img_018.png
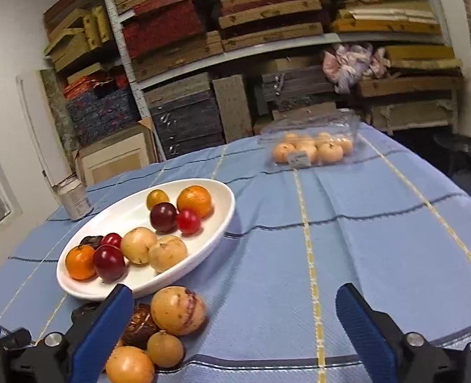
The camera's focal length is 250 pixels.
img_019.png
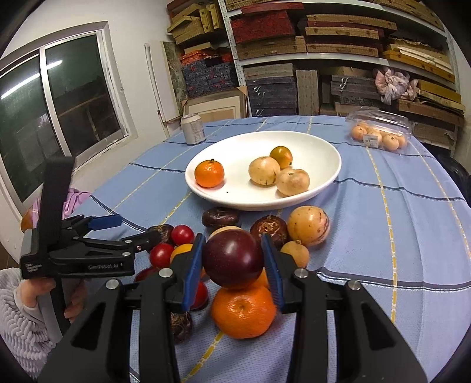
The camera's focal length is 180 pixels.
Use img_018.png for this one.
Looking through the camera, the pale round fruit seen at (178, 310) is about 16.9cm away.
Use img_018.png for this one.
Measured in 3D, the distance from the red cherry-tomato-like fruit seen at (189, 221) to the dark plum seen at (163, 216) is 4.4cm.
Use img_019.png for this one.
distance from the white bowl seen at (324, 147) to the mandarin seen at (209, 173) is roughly 21.0cm
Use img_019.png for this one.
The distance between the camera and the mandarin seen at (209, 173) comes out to 27.1cm.
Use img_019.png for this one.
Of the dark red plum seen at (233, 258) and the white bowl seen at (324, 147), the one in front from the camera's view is the dark red plum.
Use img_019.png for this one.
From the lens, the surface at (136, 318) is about 13.2cm away.
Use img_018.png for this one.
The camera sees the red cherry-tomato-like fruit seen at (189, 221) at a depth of 30.1cm.
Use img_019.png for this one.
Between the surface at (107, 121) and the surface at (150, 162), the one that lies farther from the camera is the surface at (107, 121).
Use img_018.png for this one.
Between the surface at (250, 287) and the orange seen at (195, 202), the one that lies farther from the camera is the orange seen at (195, 202).
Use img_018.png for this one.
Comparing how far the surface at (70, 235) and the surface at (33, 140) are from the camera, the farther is the surface at (33, 140).
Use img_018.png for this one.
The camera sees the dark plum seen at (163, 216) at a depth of 32.1cm.
